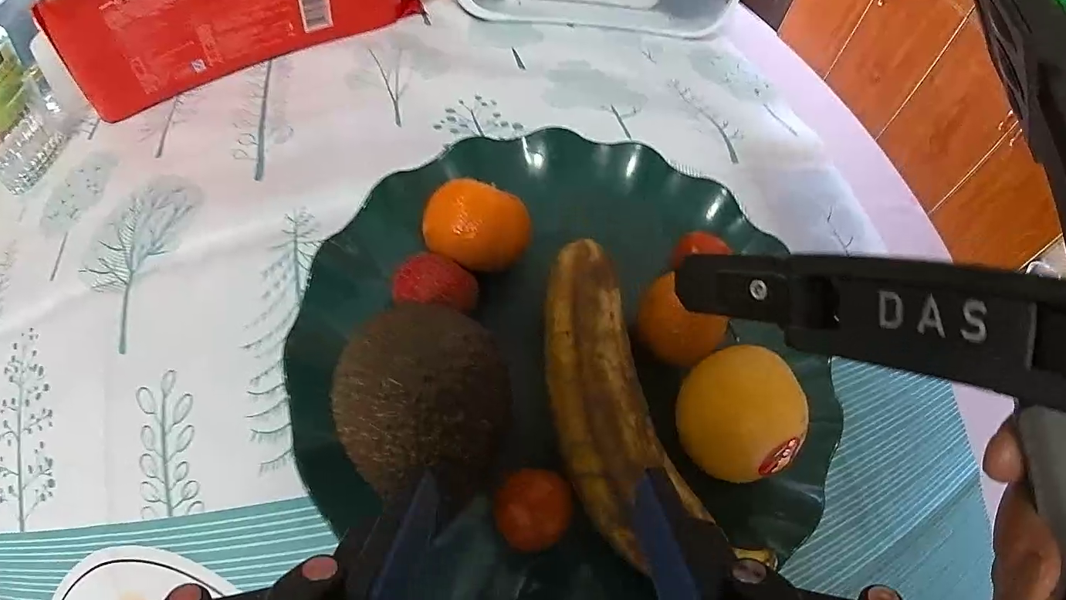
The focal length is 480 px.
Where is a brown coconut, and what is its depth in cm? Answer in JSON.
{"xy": [420, 400], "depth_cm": 13.9}
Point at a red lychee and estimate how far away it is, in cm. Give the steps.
Pixel: (435, 288)
Endpoints: (394, 274), (478, 288)
Size in the image = √((478 - 394)² + (288 - 274)²) = 85 px
True size ≈ 3.4 cm
Depth = focal length × true size / size in the image = 480 × 3.4 / 85 = 19.2 cm
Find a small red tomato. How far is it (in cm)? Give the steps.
Pixel: (533, 510)
Endpoints: (493, 510), (574, 510)
Size in the image = 574 - 493 = 81 px
True size ≈ 2.8 cm
Depth = focal length × true size / size in the image = 480 × 2.8 / 81 = 16.6 cm
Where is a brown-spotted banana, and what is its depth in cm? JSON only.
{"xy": [593, 377], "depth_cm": 16.3}
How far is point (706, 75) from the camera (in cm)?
32.2
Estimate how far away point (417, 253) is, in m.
0.188
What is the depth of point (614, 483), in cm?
15.1
